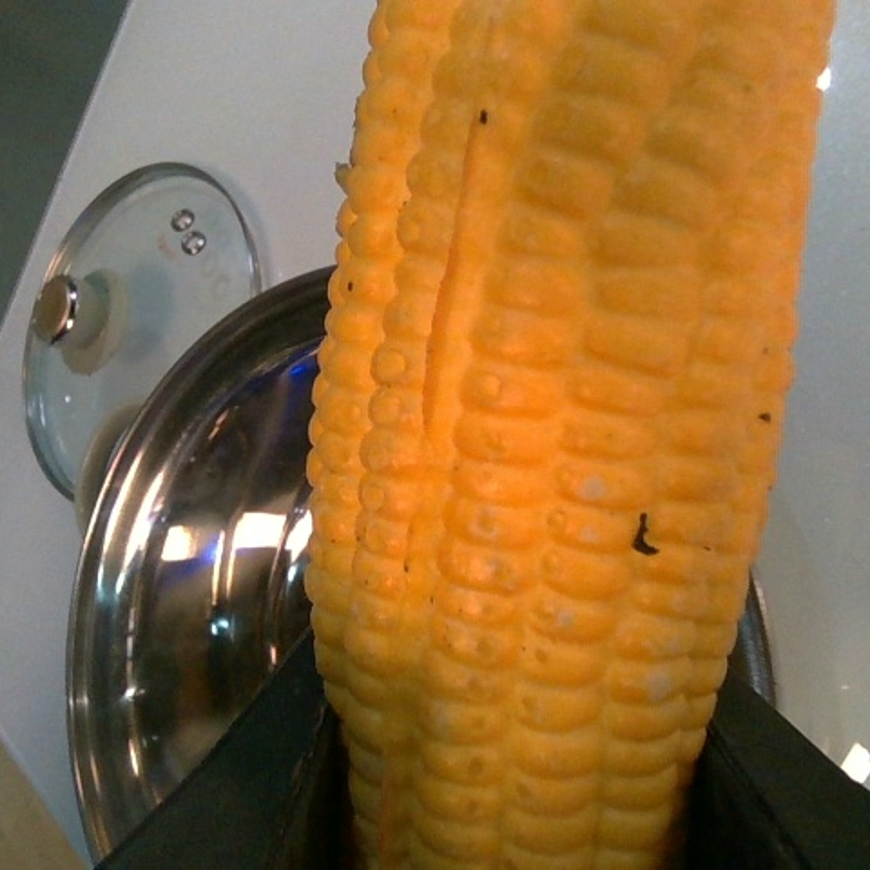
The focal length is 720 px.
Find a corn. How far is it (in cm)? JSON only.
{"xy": [557, 435], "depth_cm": 6.0}
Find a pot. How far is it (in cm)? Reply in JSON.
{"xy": [142, 546], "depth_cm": 25.2}
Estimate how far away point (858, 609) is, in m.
0.26
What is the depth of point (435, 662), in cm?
6.3
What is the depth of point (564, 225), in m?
0.06
